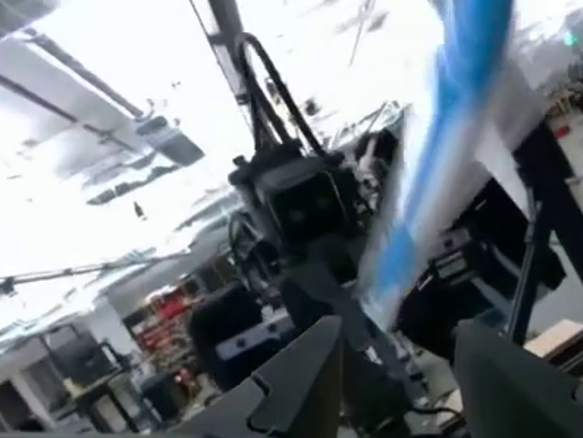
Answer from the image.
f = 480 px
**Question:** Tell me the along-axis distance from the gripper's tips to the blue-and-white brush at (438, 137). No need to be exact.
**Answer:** 2 cm

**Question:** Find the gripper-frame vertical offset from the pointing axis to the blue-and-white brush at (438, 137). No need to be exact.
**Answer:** up 5 cm

